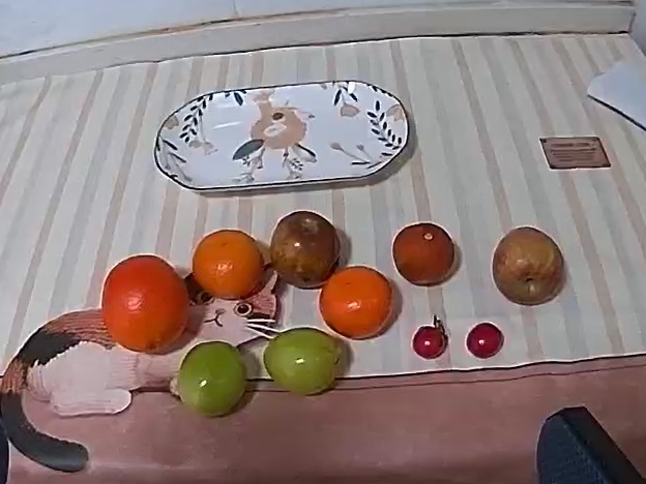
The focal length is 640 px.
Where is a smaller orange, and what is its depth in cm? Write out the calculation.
Pixel: (359, 299)
Opposite edges: (319, 302), (394, 302)
Span in the image = 394 - 319 = 75 px
True span: about 6.4 cm
Distance = focal length * true span / span in the image = 640 * 6.4 / 75 = 54.6 cm
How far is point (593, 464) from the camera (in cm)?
8.9
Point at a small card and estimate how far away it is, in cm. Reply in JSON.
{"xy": [566, 154], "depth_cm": 65.4}
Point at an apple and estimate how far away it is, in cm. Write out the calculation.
Pixel: (302, 359)
Opposite edges: (269, 342), (336, 376)
Span in the image = sqrt((336 - 269)^2 + (376 - 342)^2) = 75 px
True span: about 6.1 cm
Distance = focal length * true span / span in the image = 640 * 6.1 / 75 = 52.1 cm
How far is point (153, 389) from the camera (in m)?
0.546
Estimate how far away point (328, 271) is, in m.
0.575
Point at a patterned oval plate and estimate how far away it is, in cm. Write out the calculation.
Pixel: (307, 130)
Opposite edges: (155, 144), (409, 127)
Span in the image = sqrt((409 - 155)^2 + (144 - 127)^2) = 255 px
True span: about 28.4 cm
Distance = focal length * true span / span in the image = 640 * 28.4 / 255 = 71.3 cm
